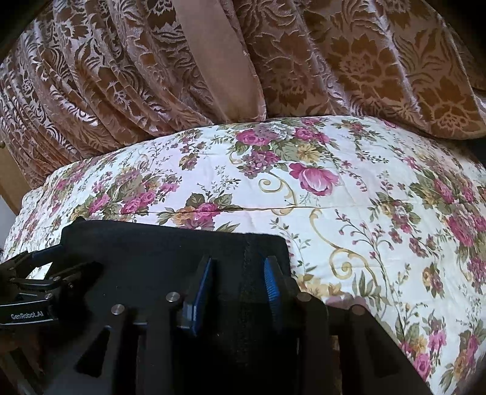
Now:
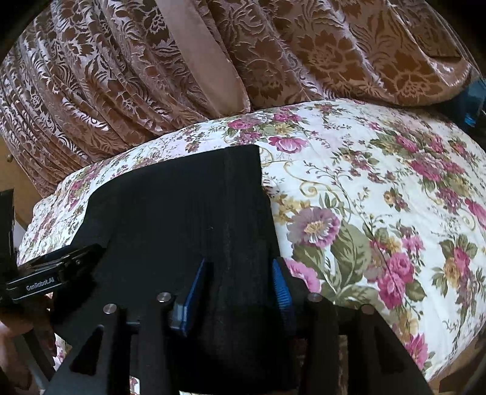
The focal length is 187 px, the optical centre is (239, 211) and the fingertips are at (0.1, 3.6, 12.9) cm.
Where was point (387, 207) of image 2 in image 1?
[424, 292]
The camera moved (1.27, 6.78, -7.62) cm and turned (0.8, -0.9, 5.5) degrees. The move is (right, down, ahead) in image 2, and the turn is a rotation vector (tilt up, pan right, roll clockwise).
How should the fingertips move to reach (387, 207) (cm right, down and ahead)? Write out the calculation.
Match in image 1: (424, 292)
Lens distortion: too large to triangulate
Depth by eye ≈ 17.1 cm
Right of the camera ≈ 17.7 cm
Down from the camera ≈ -0.5 cm
From the fingertips = (right, down, depth) − fingertips = (17.7, -0.5, 17.1) − (0.1, 3.6, 12.9) = (17.6, -4.1, 4.2) cm
Between the fingers? no
